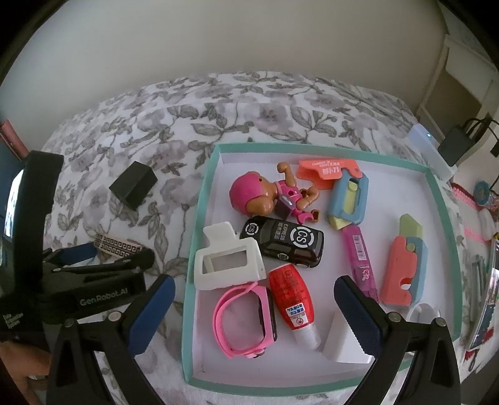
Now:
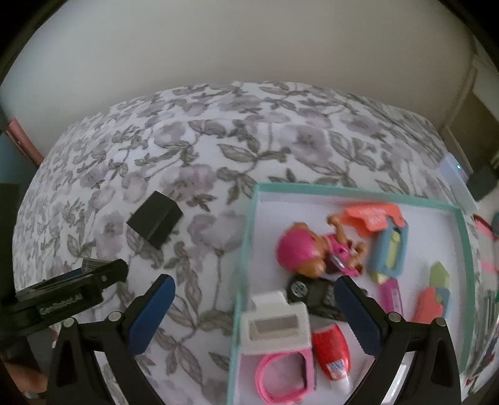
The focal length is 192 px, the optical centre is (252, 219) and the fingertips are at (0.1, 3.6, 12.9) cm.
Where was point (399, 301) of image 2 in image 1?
[362, 247]
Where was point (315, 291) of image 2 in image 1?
[266, 229]
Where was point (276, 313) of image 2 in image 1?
[228, 247]
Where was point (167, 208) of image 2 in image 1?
[143, 172]
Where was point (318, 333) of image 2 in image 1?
[273, 272]
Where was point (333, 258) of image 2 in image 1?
[281, 197]
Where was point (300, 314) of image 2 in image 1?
[250, 247]
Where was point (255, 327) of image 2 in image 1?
[211, 264]
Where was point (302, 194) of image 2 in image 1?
[259, 153]
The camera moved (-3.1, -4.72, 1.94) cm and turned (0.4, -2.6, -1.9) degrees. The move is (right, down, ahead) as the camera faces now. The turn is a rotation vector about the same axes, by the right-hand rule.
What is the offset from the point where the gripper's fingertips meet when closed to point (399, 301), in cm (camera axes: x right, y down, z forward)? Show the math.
In image 1: (362, 247)
Lens distortion: too large to triangulate
Depth by eye: about 12.8 cm
Right of the camera: about 13.6 cm
Down from the camera: about 7.6 cm
Offset = (right, down, depth) - fingertips = (13.6, 7.6, 12.8) - (0.1, 3.6, 12.9) = (13.5, 4.0, -0.1) cm
Between the fingers? no
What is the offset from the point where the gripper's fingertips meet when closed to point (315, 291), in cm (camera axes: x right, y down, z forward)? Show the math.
In image 1: (266, 229)
Lens distortion: too large to triangulate
Depth by eye: about 13.6 cm
Right of the camera: about 4.8 cm
Down from the camera: about 5.6 cm
Offset = (right, down, depth) - fingertips = (4.8, 5.6, 13.6) - (0.1, 3.6, 12.9) = (4.7, 2.0, 0.7) cm
Between the fingers? no
